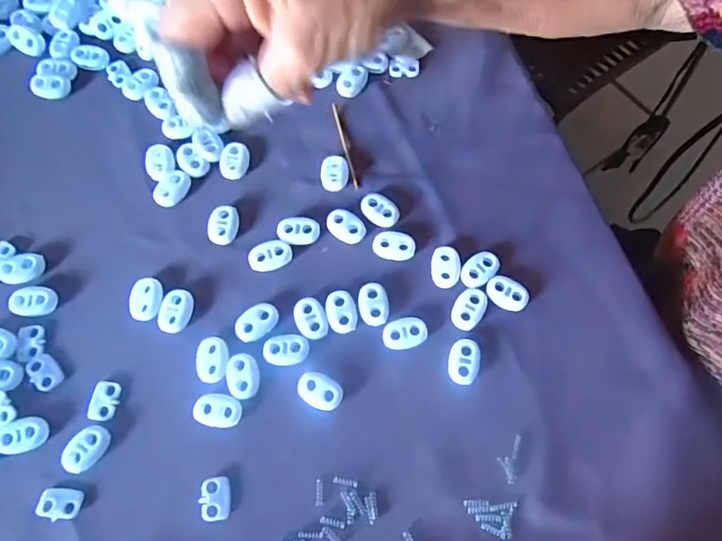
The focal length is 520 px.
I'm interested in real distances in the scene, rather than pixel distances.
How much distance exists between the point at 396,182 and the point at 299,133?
0.216 ft

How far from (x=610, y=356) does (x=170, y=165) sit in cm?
26.1

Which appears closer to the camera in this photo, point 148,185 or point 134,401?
point 134,401

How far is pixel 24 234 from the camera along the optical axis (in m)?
0.299

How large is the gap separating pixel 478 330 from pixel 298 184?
0.131m

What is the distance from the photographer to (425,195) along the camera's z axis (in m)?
0.293

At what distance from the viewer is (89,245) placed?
295mm

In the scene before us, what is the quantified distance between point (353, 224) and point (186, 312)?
0.321 feet

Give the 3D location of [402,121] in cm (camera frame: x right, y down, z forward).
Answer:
(2.5, -9.0, 31.0)

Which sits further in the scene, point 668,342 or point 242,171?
point 242,171

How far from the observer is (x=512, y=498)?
235 mm

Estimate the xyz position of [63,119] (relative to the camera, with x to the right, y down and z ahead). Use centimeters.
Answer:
(-17.7, -9.0, 32.7)

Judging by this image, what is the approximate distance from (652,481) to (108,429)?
262mm

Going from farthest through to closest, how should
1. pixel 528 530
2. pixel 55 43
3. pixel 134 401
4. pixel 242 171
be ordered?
pixel 55 43 → pixel 242 171 → pixel 134 401 → pixel 528 530

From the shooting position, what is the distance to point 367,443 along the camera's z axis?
9.85 inches

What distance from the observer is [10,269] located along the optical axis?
11.39 inches

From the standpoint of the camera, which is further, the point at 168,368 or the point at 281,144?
the point at 281,144

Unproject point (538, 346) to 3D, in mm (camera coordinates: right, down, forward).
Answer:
(91, 39, 258)

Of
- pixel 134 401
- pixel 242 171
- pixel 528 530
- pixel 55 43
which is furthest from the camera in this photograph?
pixel 55 43

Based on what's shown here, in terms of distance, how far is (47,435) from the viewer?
26.2 centimetres

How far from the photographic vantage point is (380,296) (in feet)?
0.886

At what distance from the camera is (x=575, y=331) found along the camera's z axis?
25.7 cm

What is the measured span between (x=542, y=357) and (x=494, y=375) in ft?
0.087
